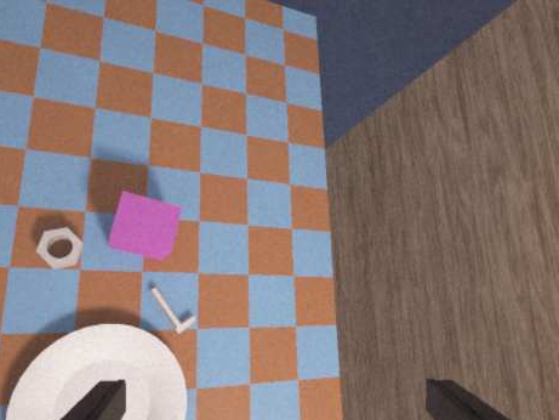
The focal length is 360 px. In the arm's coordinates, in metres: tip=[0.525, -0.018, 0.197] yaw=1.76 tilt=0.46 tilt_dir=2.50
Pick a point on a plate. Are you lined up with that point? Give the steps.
Plate: pixel (90, 364)
Where the gripper would land: (162, 342)
Offset right in the picture ≈ -0.060 m
Offset up in the picture ≈ -0.018 m
Picture right, in the arm's axes = (cos(yaw), sin(yaw)) = (cos(1.76), sin(1.76)) = (-0.188, 0.982)
Picture up, in the arm's axes = (-sin(yaw), cos(yaw)) = (-0.982, -0.188)
Move = offset right × picture right + offset up × picture up = -0.060 × (-0.188, 0.982) + (-0.018) × (-0.982, -0.188) = (0.029, -0.056) m
Target = tip + move = (0.525, -0.018) + (0.029, -0.056) = (0.554, -0.074) m
Distance to move = √(0.029² + (-0.056)²) = 0.063 m
Lined up (within 0.02 m)? 0.063 ≥ 0.02, so no
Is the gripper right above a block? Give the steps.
Block: pixel (144, 226)
Where the gripper would land: (162, 342)
Offset right in the picture ≈ -0.027 m
Offset up in the picture ≈ 0.100 m
Picture right, in the arm's axes = (cos(yaw), sin(yaw)) = (cos(1.76), sin(1.76)) = (-0.188, 0.982)
Picture up, in the arm's axes = (-sin(yaw), cos(yaw)) = (-0.982, -0.188)
Move = offset right × picture right + offset up × picture up = -0.027 × (-0.188, 0.982) + 0.100 × (-0.982, -0.188) = (-0.093, -0.045) m
Target = tip + move = (0.525, -0.018) + (-0.093, -0.045) = (0.432, -0.063) m
Distance to move = √((-0.093)² + (-0.045)²) = 0.103 m
Lined up (within 0.02 m)? 0.103 ≥ 0.02, so no
